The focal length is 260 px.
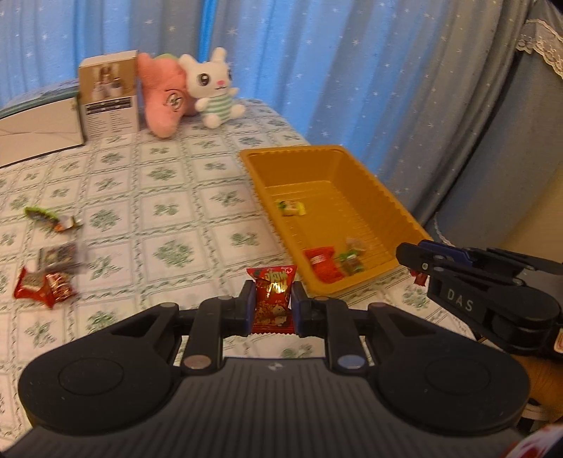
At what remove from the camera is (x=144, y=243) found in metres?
0.328

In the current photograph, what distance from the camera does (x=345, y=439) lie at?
0.118 ft

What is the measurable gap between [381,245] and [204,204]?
0.954 feet

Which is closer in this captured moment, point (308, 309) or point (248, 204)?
point (308, 309)

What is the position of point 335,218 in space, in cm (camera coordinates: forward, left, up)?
(43.5, -10.2, 0.8)

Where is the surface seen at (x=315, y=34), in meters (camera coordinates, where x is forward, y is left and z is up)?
(0.680, -0.129, 0.603)

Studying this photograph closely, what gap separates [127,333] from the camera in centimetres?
7.3

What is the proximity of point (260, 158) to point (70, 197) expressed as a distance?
1.118 feet

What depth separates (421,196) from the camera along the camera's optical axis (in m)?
1.162

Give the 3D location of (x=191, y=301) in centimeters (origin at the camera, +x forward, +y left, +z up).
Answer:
(28.6, 9.7, -9.1)

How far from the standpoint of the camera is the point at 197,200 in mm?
403

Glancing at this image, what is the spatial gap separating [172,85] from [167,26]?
0.237 meters

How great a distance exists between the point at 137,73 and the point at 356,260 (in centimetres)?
56.5

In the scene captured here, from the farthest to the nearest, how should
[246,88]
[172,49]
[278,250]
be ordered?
1. [246,88]
2. [172,49]
3. [278,250]

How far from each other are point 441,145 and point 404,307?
3.108 feet

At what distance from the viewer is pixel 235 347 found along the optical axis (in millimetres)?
258

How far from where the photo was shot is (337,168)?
1.600ft

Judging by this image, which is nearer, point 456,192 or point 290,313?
point 290,313

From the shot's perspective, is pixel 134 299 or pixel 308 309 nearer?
pixel 308 309

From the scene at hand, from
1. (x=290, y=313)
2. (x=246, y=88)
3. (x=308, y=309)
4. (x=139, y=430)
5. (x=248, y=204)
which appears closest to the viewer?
(x=139, y=430)

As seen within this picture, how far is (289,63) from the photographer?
0.753 metres

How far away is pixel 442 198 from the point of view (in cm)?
114.3

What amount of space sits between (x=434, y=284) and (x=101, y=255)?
36.9 centimetres
